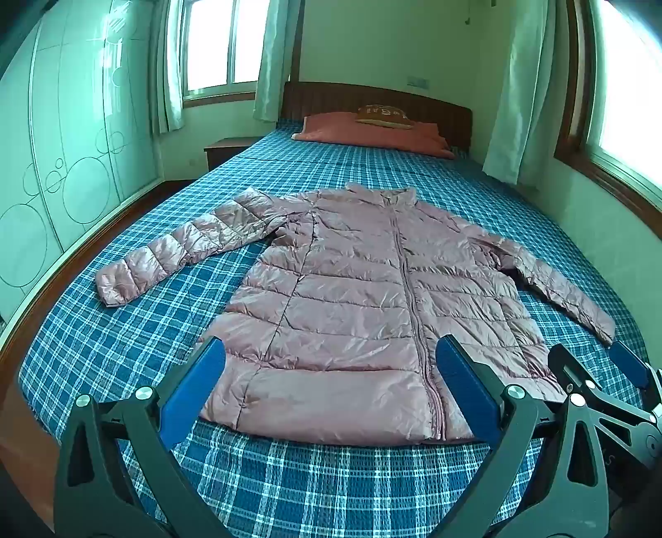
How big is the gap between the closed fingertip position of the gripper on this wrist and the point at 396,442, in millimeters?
160

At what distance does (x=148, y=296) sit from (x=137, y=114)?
103.02 inches

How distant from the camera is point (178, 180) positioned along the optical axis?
2.289m

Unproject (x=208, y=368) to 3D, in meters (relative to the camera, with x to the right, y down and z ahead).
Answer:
(-0.052, 0.041, 0.095)

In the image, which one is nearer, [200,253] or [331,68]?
[200,253]

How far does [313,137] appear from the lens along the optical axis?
4.792ft

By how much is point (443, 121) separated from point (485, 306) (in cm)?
194.1

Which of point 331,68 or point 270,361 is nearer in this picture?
point 270,361

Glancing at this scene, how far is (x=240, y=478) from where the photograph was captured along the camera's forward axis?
17.3 cm

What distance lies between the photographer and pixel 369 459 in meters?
0.201

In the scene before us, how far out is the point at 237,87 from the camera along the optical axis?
1800mm

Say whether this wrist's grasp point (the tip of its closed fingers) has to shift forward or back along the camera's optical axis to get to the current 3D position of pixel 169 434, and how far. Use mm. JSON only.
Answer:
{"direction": "back", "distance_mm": 71}

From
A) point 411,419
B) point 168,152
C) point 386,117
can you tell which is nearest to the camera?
point 411,419

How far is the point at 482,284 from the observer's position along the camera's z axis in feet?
1.300

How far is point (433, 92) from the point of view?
1607 mm

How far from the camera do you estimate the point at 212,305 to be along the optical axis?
35.7 centimetres

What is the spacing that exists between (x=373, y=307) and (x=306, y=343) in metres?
0.106

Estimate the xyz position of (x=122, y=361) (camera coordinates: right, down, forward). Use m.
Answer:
(-0.289, 0.127, 0.253)

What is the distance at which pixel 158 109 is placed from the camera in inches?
67.91

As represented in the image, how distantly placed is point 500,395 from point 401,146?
1.629 meters

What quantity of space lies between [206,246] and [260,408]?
328mm

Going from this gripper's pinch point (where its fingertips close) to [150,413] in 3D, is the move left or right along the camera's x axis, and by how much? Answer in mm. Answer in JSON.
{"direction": "left", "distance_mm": 57}

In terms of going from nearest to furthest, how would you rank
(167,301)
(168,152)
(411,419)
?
(411,419), (167,301), (168,152)

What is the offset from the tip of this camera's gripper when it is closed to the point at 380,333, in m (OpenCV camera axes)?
(0.061, 0.041, 0.173)

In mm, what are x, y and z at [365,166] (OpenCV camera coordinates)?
(152, -456, 1059)

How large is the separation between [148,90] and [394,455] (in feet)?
10.369

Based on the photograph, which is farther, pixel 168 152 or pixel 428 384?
pixel 168 152
